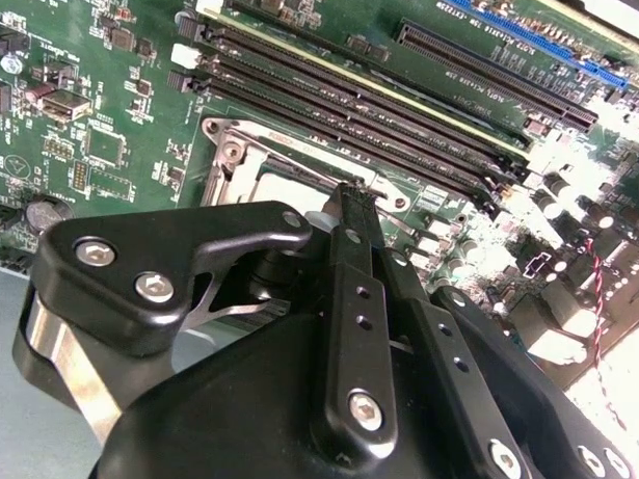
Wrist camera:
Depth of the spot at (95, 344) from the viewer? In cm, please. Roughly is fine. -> 7
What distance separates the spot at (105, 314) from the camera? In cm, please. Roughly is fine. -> 7
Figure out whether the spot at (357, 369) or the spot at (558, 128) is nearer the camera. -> spot at (357, 369)
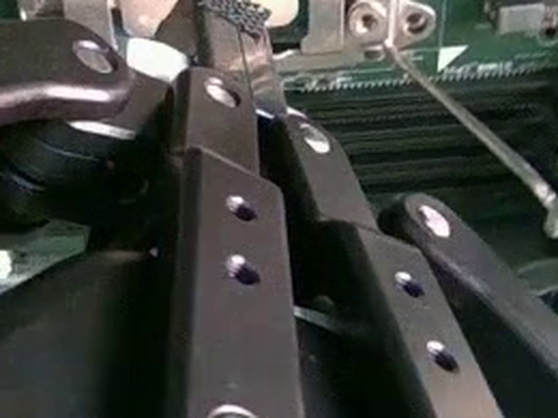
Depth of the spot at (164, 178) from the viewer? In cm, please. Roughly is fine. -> 10
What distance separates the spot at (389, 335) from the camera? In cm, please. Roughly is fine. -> 9
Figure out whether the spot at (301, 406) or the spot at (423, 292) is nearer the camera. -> spot at (301, 406)
